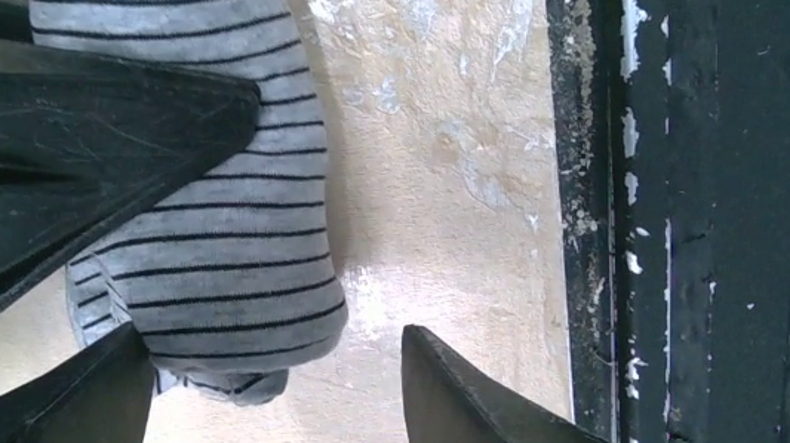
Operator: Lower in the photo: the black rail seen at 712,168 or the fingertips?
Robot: the fingertips
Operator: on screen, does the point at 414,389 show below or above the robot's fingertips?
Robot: below
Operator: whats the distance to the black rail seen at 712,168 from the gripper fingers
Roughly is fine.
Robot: 4 inches
